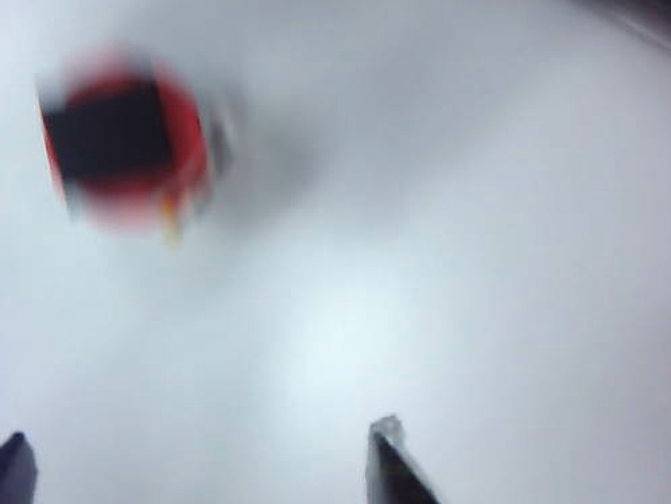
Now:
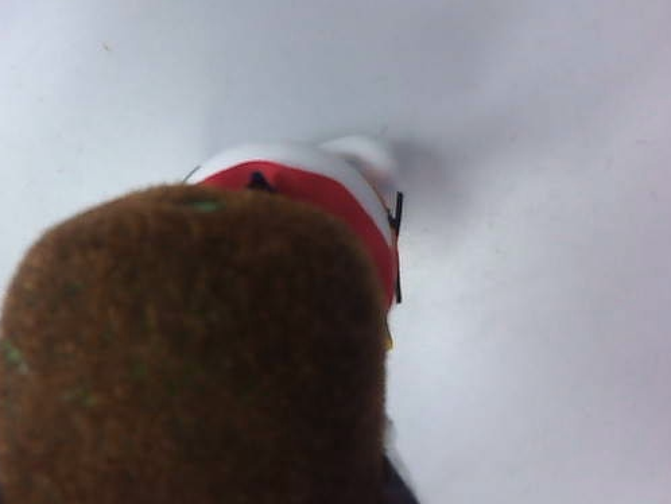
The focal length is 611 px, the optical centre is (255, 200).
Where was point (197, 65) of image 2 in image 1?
[124, 14]
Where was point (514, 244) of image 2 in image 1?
[335, 149]
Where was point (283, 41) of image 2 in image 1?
[184, 0]
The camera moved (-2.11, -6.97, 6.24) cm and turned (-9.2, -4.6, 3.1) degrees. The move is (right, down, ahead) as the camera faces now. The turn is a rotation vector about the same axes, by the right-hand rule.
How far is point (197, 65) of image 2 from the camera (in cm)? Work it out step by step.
Same point in image 1: (124, 14)
Lens distortion: small
Without the rotation = (124, 14) rotated by (9.2, 4.6, -3.1) degrees = (155, -89)
Shift in y = -89 - 65 = -154 px
Pixels from centre = -89 - 200 = -289 px
Depth = (focal length × move down - pixels from centre × move ahead) / shift = (611 × (-6.97) - (-289) × 6.24) / (-154) = (-4258.67 - (-1803.36)) / (-154) = -2455.31 / (-154) = 15.9 cm
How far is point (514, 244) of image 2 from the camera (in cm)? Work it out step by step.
Same point in image 1: (335, 149)
Lens distortion: small
Without the rotation = (335, 149) rotated by (9.2, 4.6, -3.1) degrees = (383, 41)
Shift in y = 41 - 244 = -203 px
Pixels from centre = 41 - 200 = -159 px
Depth = (focal length × move down - pixels from centre × move ahead) / shift = (611 × (-6.97) - (-159) × 6.24) / (-203) = (-4258.67 - (-992.16)) / (-203) = -3266.51 / (-203) = 16.1 cm
